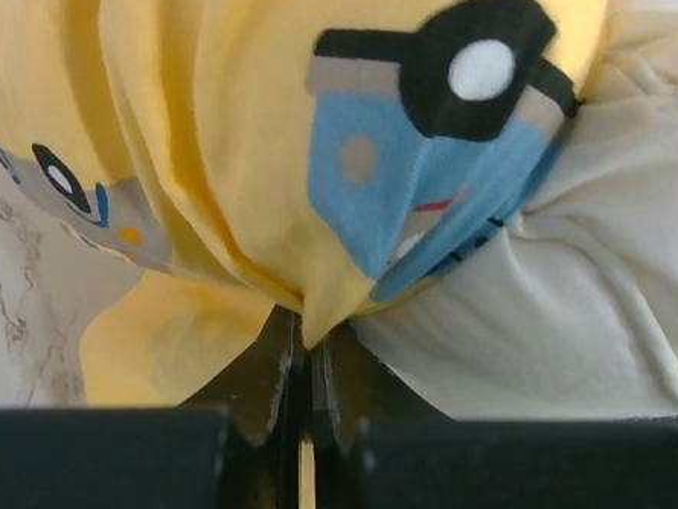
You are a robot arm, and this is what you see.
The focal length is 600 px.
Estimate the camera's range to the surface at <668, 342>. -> 4.6 in
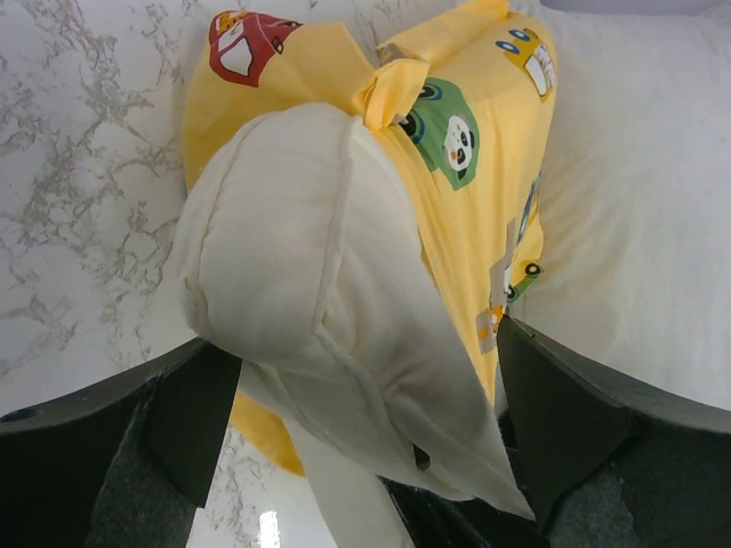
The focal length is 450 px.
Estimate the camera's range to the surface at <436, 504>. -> 6.4 in
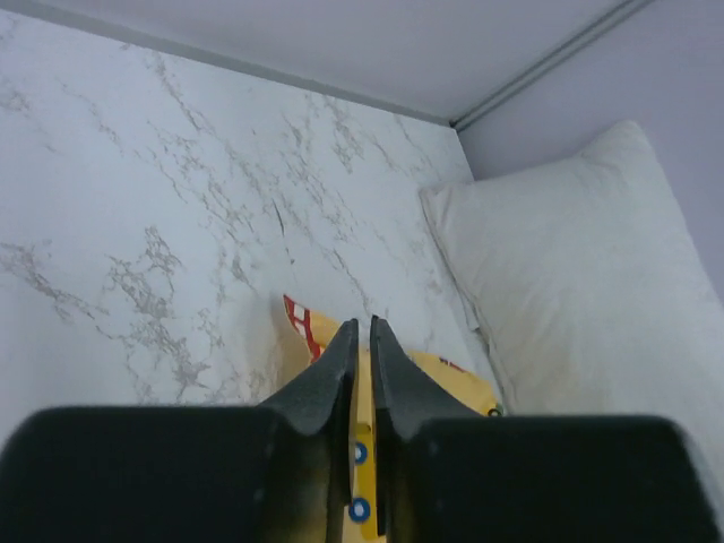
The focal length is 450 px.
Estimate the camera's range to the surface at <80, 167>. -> 15.9 in
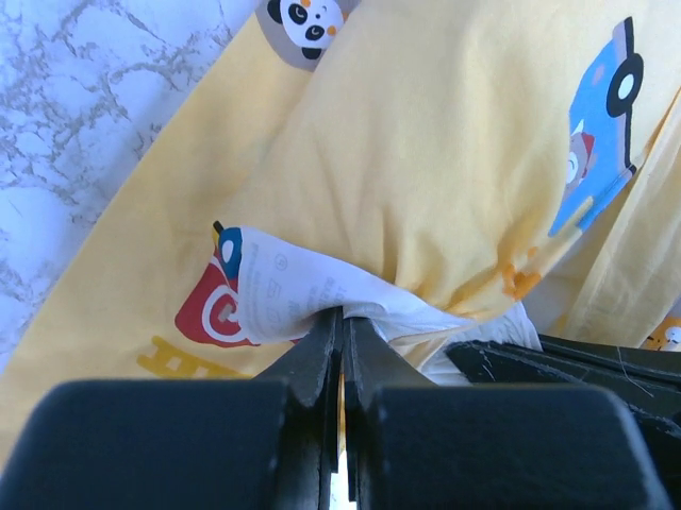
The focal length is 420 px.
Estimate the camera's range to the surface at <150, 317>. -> 5.8 in
